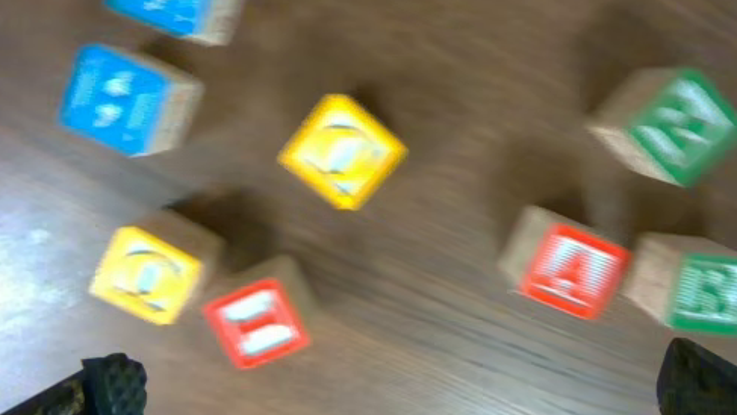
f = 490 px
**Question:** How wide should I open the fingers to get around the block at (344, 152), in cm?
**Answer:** 3.4 cm.

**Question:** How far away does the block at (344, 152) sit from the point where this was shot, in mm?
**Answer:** 172 mm.

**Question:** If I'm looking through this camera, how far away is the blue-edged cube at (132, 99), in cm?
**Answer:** 16.9 cm.

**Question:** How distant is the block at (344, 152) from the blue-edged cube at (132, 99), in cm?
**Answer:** 7.5 cm.

